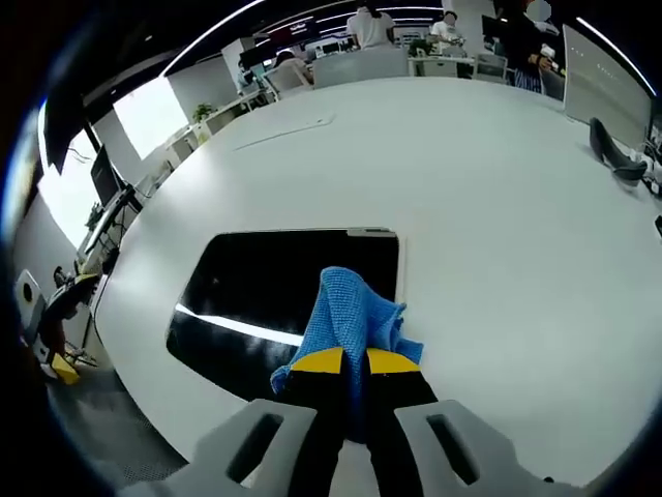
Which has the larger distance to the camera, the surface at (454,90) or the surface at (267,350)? surface at (454,90)
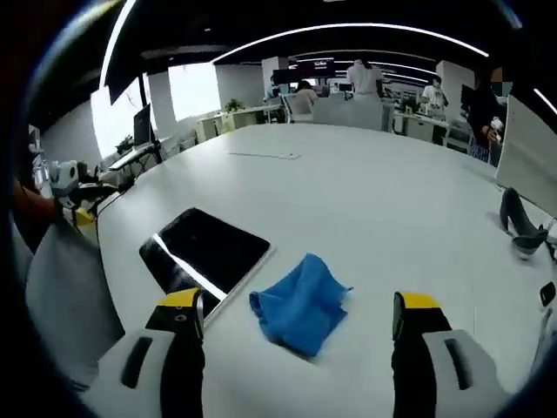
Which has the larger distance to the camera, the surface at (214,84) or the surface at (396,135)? surface at (214,84)
